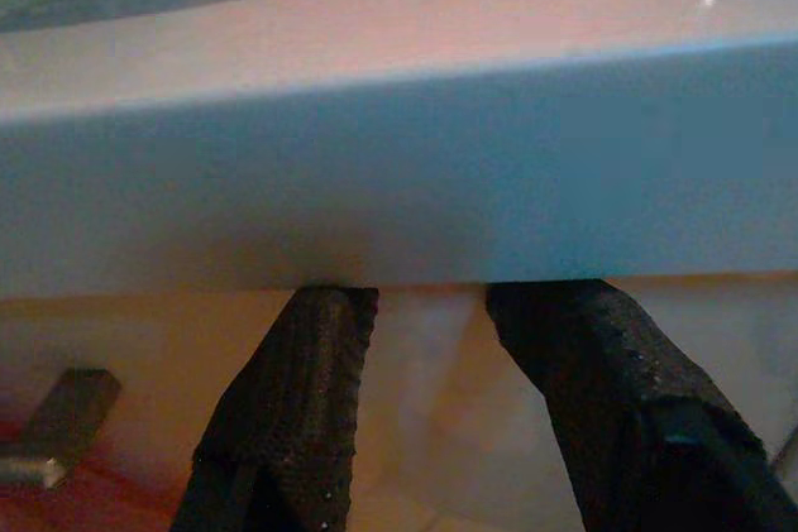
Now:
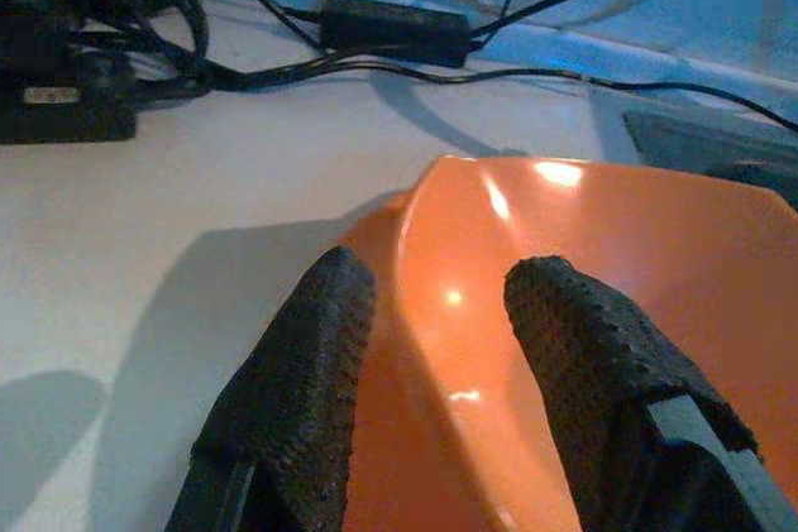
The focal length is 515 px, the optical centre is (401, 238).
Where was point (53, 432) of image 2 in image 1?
out of view
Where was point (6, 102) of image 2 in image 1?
out of view
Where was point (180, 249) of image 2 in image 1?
out of view
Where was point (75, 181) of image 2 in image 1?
out of view
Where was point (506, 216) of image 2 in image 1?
out of view
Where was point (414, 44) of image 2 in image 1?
out of view
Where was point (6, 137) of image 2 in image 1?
out of view
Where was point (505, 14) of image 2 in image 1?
out of view
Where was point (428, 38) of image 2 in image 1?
out of view
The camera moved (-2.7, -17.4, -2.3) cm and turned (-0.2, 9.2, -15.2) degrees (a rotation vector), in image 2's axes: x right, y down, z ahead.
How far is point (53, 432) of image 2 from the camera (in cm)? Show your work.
Same point in image 1: out of view, so can't triangulate
Depth ≈ 15.6 cm
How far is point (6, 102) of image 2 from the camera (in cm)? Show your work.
Same point in image 1: out of view, so can't triangulate
Depth ≈ 24.6 cm
